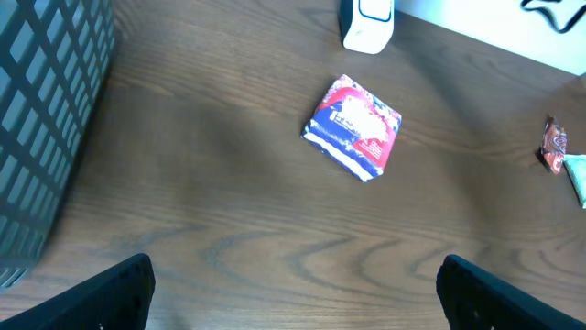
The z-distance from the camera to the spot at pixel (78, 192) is 342 mm.
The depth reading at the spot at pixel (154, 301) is 334 mm.
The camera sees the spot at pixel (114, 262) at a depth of 333 mm.
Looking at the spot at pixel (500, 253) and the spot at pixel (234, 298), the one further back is the spot at pixel (500, 253).
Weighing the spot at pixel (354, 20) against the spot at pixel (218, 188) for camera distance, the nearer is the spot at pixel (218, 188).
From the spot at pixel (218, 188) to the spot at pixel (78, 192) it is 160 mm.
